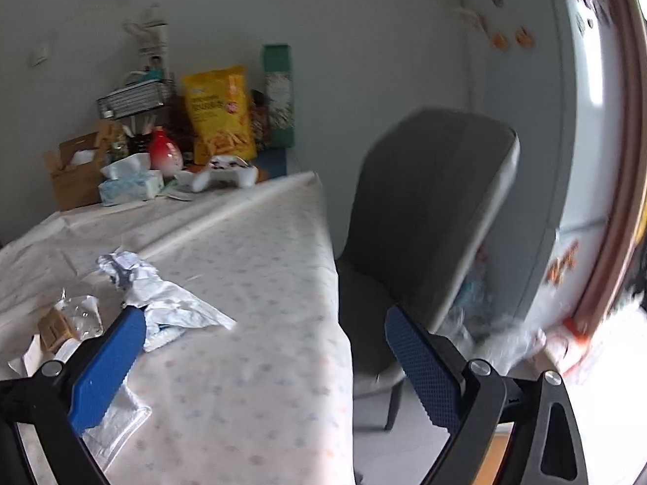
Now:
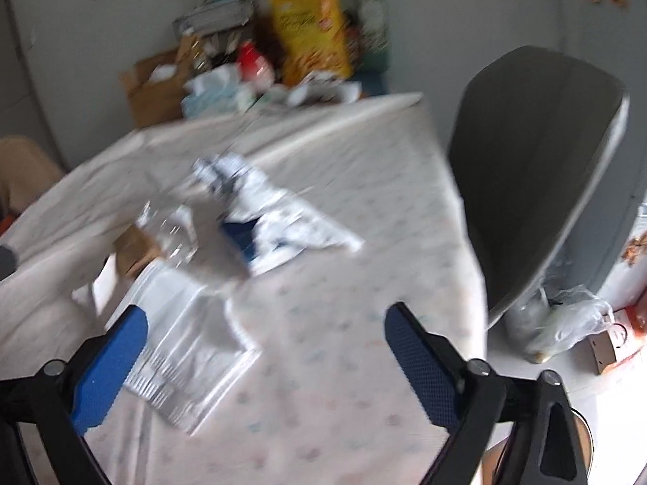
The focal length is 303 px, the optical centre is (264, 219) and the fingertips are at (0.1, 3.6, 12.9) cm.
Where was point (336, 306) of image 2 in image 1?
[211, 374]
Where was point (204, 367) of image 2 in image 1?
[110, 422]
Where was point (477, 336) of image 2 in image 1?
[336, 393]
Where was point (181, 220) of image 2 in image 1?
[90, 307]
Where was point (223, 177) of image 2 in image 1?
[120, 271]
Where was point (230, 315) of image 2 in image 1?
[128, 383]
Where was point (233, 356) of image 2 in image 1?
[131, 413]
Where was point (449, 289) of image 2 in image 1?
[309, 356]
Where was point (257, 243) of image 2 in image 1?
[146, 326]
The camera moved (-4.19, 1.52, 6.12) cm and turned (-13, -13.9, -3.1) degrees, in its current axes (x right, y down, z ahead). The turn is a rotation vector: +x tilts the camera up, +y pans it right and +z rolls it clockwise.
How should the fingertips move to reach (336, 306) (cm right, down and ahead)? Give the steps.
Match in image 1: (211, 374)
Lens distortion: too large to triangulate
Depth ≈ 20.3 cm
Right of the camera ≈ 5.1 cm
Down from the camera ≈ 6.1 cm
Offset = (right, down, depth) - fingertips = (5.1, 6.1, 20.3) - (0.1, 3.6, 12.9) = (5.0, 2.5, 7.4) cm
Between the fingers? no
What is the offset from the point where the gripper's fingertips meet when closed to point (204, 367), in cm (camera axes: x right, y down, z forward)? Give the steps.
Match in image 1: (110, 422)
Lens distortion: too large to triangulate
Depth ≈ 17.3 cm
Right of the camera ≈ -3.8 cm
Down from the camera ≈ 9.4 cm
Offset = (right, down, depth) - fingertips = (-3.8, 9.4, 17.3) - (0.1, 3.6, 12.9) = (-3.9, 5.8, 4.4) cm
Between the fingers? no
